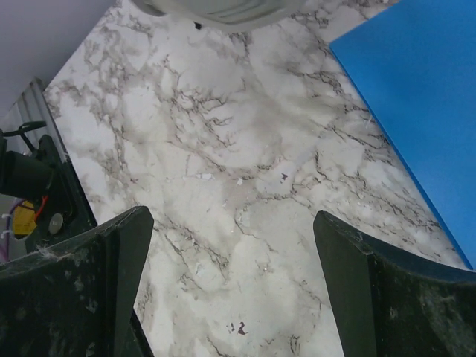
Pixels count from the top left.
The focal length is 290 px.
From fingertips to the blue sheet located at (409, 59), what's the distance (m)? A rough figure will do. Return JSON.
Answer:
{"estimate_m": 0.21}
